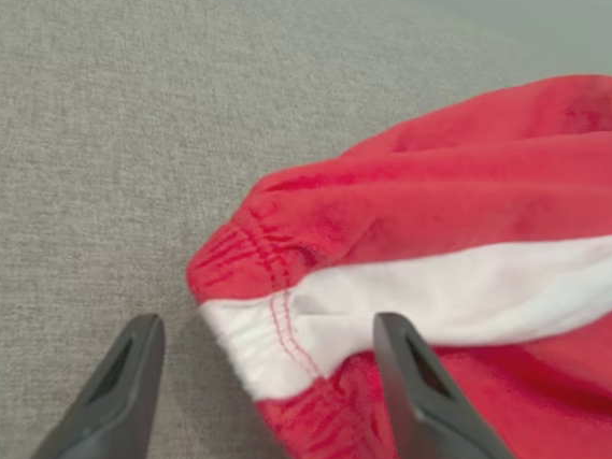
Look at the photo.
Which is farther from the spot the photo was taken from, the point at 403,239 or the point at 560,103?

That's the point at 560,103.

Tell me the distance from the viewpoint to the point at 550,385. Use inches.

Approximately 6.0 inches.

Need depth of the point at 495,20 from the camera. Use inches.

It's about 29.2 inches away.

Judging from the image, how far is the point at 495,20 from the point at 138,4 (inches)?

That's roughly 25.1 inches.

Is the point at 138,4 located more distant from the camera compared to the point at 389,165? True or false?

True.

